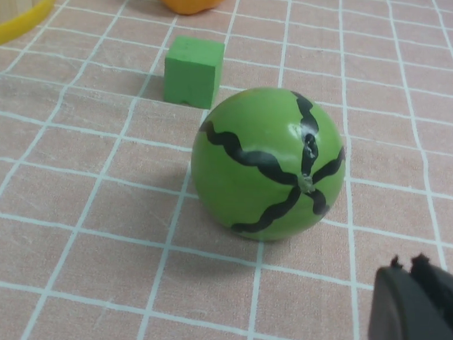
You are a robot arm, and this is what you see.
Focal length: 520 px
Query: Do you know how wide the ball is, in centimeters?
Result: 7.3 cm.
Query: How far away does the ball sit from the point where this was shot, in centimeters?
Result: 22.8 cm.
